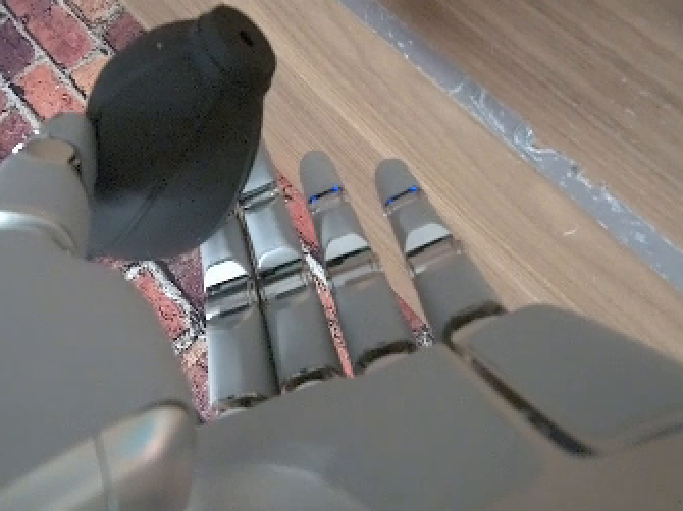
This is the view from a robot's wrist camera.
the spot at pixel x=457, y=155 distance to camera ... 31cm
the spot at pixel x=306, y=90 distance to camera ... 39cm
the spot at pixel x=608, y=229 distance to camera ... 27cm
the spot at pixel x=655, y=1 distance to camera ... 19cm
